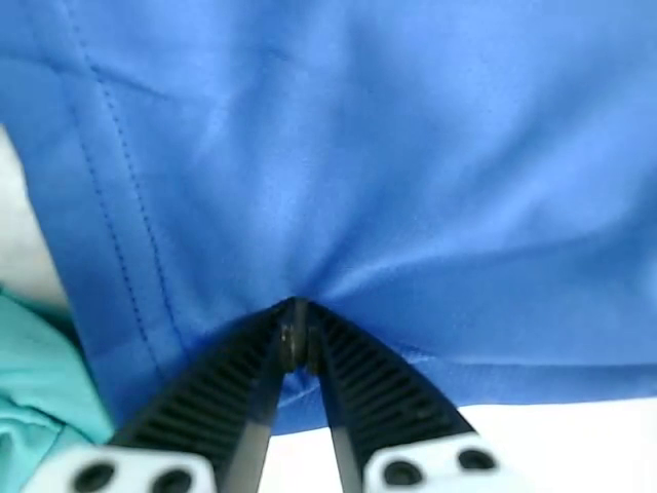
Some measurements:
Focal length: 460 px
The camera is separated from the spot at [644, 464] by 0.145 m.
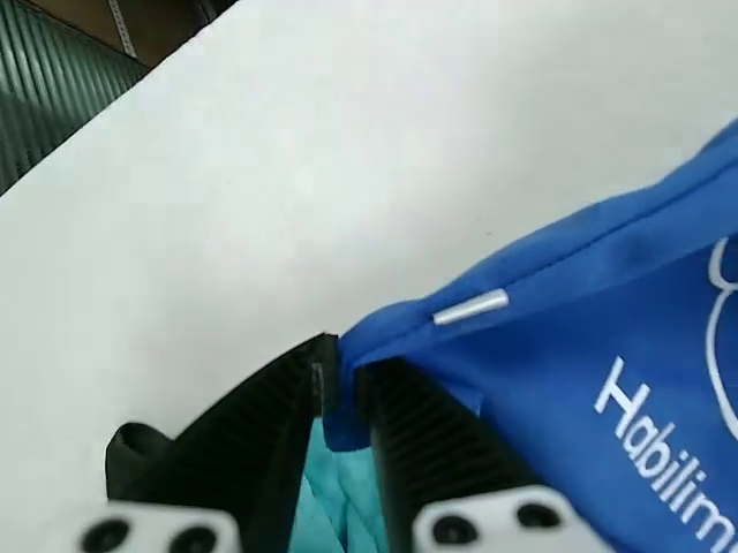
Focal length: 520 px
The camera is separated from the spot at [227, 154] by 0.327 m.
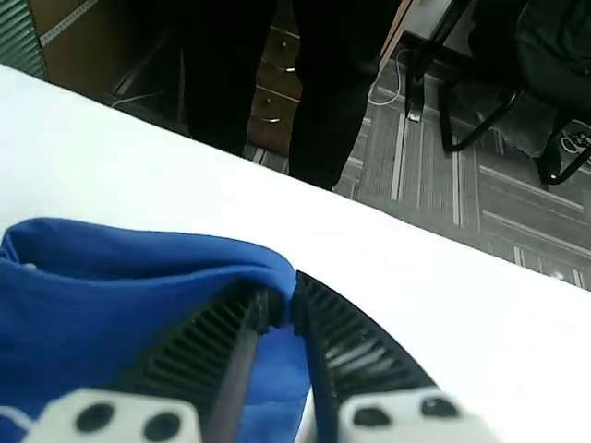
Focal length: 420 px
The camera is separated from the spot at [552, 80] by 1.254 m.
